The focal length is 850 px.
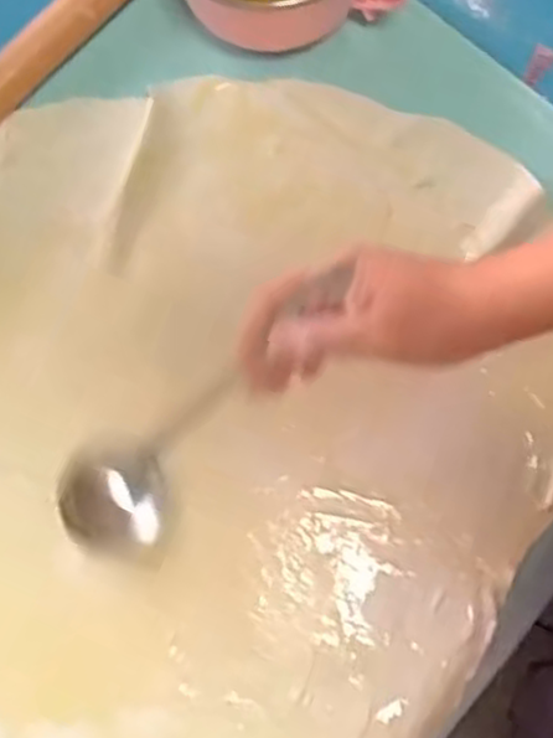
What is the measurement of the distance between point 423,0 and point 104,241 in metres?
0.284

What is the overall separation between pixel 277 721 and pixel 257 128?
365 millimetres

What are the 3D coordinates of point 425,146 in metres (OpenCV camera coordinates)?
(0.103, -0.153, 0.569)

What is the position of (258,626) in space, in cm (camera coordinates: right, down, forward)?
(-1.1, 14.7, 54.2)

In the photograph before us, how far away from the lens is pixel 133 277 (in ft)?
1.850

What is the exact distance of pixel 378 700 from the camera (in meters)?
0.534

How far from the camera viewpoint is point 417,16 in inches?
22.70

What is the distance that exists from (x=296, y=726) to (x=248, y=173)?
0.337m

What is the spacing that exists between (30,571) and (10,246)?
205 millimetres

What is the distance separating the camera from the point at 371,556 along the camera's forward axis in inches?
21.72

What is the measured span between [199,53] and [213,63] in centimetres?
1.3

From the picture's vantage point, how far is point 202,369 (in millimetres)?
560

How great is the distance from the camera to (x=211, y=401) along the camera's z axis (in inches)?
22.03

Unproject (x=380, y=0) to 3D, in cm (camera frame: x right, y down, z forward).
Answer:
(6.9, -24.4, 53.2)

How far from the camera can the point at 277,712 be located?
53.4 centimetres

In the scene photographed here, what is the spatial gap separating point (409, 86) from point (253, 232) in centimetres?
15.1

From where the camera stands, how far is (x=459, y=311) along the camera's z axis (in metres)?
0.389

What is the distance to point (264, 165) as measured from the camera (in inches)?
22.51
